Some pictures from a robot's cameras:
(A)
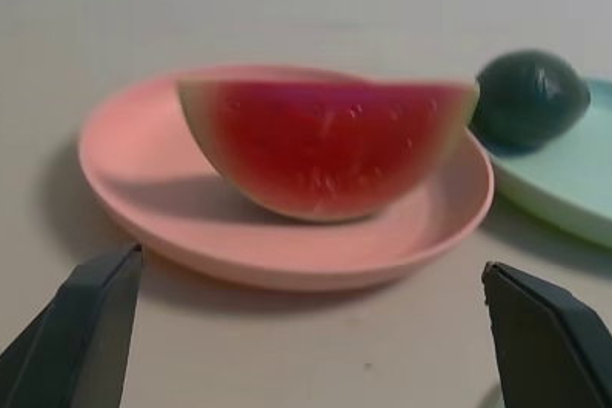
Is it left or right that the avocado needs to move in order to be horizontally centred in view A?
Left
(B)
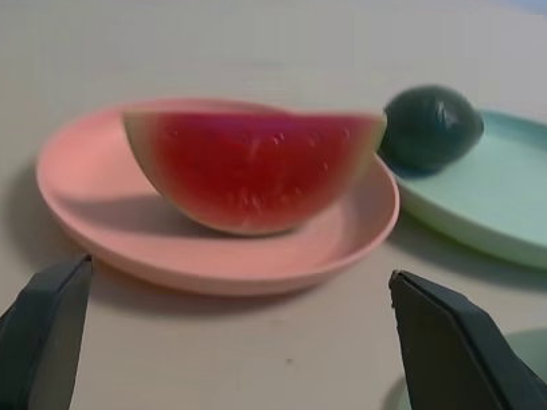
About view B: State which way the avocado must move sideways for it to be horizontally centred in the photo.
Left
